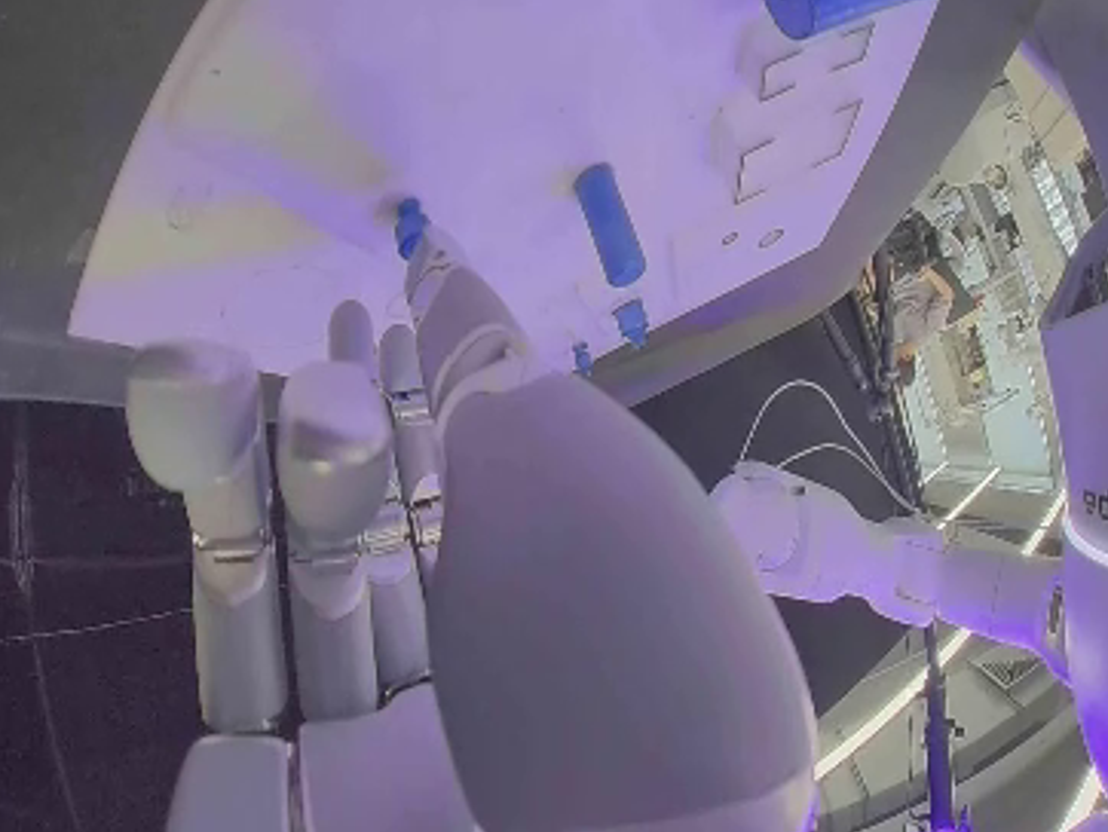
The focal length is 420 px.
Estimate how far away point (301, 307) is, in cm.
18.9
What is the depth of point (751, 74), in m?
0.128
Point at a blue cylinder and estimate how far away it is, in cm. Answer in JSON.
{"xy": [601, 197], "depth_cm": 15.0}
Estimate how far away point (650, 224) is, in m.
0.220
